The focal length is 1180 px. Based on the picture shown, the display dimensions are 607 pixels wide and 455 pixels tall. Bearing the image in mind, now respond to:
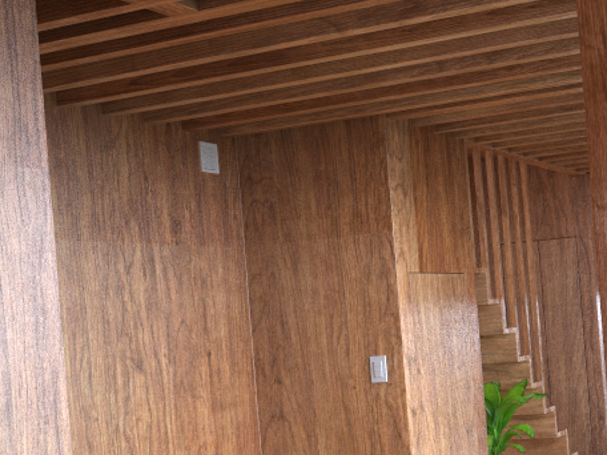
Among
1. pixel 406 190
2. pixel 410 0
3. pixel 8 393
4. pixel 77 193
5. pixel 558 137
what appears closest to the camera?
pixel 8 393

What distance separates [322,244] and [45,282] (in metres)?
2.96

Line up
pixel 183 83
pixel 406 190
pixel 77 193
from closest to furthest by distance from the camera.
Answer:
pixel 183 83 < pixel 77 193 < pixel 406 190

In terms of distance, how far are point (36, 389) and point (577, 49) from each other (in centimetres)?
252

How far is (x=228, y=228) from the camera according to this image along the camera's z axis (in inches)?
232

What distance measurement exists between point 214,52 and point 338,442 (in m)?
2.25

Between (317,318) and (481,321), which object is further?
(481,321)

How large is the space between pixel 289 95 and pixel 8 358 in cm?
251

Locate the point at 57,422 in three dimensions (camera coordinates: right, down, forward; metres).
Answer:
(-0.58, 0.47, 2.87)

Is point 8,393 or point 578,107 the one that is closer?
point 8,393

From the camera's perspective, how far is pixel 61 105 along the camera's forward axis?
16.2ft

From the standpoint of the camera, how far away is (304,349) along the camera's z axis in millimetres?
5805

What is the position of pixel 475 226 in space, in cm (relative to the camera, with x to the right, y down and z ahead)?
(128, -1, 875)

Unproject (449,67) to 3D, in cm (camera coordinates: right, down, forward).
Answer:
(58, -63, 469)

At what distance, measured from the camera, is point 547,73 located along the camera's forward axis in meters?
4.83

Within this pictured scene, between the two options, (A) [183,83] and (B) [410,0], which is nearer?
(B) [410,0]

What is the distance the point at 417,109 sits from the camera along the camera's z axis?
5.56 m

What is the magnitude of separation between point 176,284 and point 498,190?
3994mm

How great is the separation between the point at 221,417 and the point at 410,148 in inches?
62.9

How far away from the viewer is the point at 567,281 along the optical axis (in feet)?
28.1

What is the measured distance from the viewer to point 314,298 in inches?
228

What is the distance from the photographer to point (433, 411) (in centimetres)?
576

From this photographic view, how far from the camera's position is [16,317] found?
2.80 m
